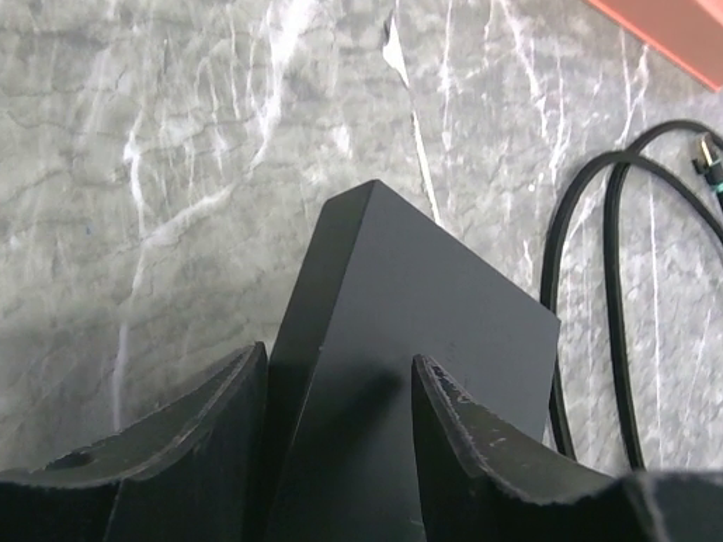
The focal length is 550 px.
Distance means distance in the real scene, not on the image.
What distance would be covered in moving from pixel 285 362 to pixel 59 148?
76 mm

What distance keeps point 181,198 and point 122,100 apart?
28 millimetres

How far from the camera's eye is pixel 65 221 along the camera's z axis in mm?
129

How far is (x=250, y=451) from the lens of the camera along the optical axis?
124 mm

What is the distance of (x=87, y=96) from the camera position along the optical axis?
13.7 centimetres

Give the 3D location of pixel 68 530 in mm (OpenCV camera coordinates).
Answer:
(-28, 24, 50)

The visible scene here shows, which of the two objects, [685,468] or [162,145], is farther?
[685,468]

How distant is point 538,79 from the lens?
0.899 ft

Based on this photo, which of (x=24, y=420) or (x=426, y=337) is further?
(x=426, y=337)

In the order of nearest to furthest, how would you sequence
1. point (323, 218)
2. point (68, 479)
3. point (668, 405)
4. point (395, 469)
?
point (68, 479) → point (395, 469) → point (323, 218) → point (668, 405)

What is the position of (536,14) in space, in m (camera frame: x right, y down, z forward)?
(0.089, -0.129, 0.283)

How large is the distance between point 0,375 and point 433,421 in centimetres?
9.2

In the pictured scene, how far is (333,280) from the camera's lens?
0.150 metres

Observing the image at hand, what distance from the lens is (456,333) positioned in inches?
6.63

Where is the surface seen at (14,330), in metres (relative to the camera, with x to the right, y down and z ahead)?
(-0.076, 0.013, 0.119)

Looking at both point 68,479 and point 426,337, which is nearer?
point 68,479

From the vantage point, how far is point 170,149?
0.148 m

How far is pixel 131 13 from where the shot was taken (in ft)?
0.486

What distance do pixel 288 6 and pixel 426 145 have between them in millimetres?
69

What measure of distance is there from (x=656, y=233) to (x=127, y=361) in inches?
12.40

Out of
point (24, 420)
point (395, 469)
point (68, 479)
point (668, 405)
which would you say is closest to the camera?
point (68, 479)

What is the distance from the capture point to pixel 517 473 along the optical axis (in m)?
0.070

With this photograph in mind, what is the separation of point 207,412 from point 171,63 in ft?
0.332
